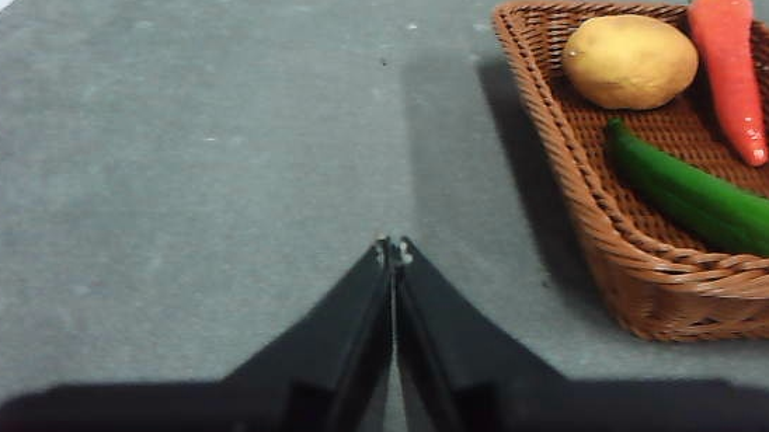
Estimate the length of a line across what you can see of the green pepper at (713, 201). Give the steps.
Physical span ~ 3.0 cm
Edges: (696, 235), (724, 180)
Span in the image = sqrt((724 - 696)**2 + (235 - 180)**2) = 62 px
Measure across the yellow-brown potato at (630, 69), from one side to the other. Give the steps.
Physical span ~ 6.2 cm
Edges: (630, 14), (630, 110)
Span in the image = 110 - 14 = 96 px
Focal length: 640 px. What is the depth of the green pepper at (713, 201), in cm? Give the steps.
Depth = focal length * physical span / span in the image = 640 * 3.0 / 62 = 31.0 cm
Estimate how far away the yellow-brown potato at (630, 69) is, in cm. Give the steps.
Depth = focal length * physical span / span in the image = 640 * 6.2 / 96 = 41.3 cm
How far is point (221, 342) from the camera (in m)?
0.261
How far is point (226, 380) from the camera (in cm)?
7.5
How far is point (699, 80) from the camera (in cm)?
43.4
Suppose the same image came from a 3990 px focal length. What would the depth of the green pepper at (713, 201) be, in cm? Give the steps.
Depth = focal length * physical span / span in the image = 3990 * 3.0 / 62 = 193.1 cm
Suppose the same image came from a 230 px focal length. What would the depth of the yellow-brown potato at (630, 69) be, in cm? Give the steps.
Depth = focal length * physical span / span in the image = 230 * 6.2 / 96 = 14.9 cm
